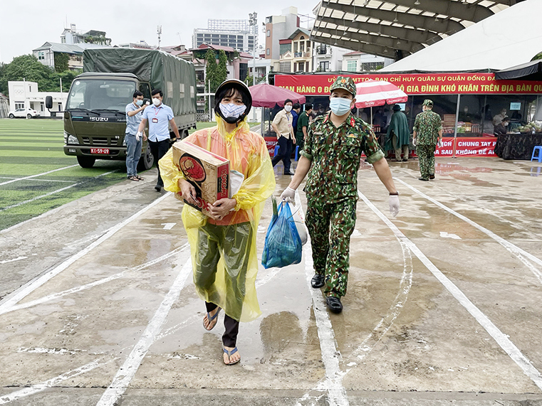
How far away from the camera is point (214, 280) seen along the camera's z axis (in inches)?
140

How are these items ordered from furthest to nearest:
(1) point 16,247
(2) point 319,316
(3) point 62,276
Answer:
(1) point 16,247
(3) point 62,276
(2) point 319,316

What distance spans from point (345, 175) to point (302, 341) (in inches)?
56.9

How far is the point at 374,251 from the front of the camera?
20.0 ft

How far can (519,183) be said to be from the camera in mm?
11688

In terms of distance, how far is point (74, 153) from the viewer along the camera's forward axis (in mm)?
12454

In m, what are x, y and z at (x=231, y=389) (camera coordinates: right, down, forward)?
(-0.24, 1.15, 3.04)

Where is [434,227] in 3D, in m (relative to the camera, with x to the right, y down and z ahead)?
(2.45, 0.36, 7.38)

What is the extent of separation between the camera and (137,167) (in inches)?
532

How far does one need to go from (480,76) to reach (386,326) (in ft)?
51.3

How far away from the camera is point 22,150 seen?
18.5 metres

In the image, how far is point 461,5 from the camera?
25.1m

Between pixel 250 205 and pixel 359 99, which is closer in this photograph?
pixel 250 205

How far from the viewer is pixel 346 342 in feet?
12.2

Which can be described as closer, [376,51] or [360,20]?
[360,20]

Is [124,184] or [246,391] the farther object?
[124,184]

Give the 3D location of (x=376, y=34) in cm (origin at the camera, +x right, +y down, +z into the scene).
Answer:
(729, -1167, 3407)

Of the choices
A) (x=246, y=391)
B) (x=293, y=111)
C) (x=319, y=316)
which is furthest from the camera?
(x=293, y=111)

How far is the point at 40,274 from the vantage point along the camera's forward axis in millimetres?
5105

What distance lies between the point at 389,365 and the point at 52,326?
259 centimetres

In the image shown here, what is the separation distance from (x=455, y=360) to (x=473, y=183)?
904 cm

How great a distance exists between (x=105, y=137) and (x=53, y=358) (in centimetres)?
945

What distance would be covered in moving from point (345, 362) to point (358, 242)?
3.20 meters
